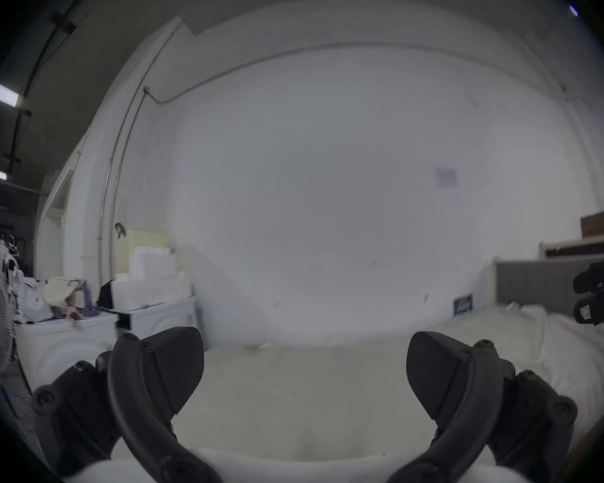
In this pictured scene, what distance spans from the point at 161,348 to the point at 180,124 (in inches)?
93.03

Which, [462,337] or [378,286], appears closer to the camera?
[462,337]

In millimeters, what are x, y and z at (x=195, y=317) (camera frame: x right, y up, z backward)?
(-751, -532, -1204)

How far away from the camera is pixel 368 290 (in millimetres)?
1160

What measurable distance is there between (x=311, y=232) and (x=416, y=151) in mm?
982

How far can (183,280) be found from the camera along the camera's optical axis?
121.8cm

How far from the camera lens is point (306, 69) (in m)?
1.414

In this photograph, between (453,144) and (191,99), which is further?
(191,99)

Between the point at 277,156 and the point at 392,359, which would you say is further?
the point at 277,156

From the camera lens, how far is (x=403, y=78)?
4.099ft

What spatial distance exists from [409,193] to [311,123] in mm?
887

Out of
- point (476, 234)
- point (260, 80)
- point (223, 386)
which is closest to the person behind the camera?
point (223, 386)

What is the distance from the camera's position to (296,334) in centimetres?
120.1

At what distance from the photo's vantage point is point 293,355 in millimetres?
949

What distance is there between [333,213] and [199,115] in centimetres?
170.0

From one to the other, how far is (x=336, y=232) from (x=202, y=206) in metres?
1.054

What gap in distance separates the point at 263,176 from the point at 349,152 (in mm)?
633

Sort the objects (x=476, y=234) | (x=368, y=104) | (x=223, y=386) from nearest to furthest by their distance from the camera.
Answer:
1. (x=223, y=386)
2. (x=476, y=234)
3. (x=368, y=104)

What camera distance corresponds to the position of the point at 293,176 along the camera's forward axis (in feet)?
4.328

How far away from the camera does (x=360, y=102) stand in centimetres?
129.0

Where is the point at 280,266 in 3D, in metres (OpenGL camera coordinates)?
(-0.142, -0.161, -1.273)

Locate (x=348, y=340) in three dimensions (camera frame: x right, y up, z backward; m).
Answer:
(0.294, -0.627, -1.131)

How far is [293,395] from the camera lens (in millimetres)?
594
